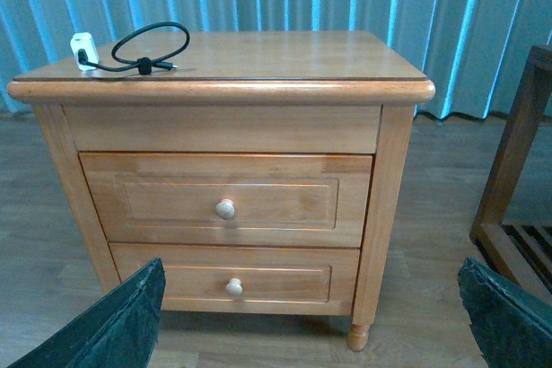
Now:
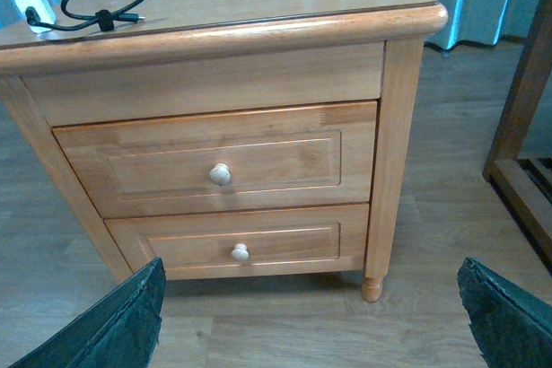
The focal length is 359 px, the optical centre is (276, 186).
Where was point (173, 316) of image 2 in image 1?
[159, 349]
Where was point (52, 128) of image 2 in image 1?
[79, 152]
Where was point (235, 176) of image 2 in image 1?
[239, 212]
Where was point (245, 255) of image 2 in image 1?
[239, 290]
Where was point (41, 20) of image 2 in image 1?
[89, 60]
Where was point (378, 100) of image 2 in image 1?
[373, 155]
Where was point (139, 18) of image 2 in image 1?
[173, 66]
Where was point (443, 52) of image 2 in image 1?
[437, 121]
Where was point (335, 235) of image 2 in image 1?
[326, 278]
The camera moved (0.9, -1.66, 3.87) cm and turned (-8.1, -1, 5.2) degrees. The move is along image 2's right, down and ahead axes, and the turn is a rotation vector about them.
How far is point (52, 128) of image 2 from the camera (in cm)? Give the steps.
Match in image 1: (79, 152)
Lens distortion: small
Corrected for the turn = (79, 152) rotated by (8.1, 1, -5.2) degrees = (79, 119)
Shift in x = 79 - 52 = 27 px
Pixels from centre = 79 - 276 = -197 px
Depth = (focal length × move right - pixels from centre × move ahead) / shift = (359 × 0.9 - (-197) × 3.87) / 27 = (323.1 - (-762.39)) / 27 = 1085.49 / 27 = 40.2 cm
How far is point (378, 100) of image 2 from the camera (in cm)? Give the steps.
Match in image 1: (373, 155)
Lens distortion: small
Corrected for the turn = (373, 155) rotated by (8.1, 1, -5.2) degrees = (377, 93)
Shift in y = 93 - 100 = -7 px, too small to triangulate
Depth by eye ≈ 38.6 cm
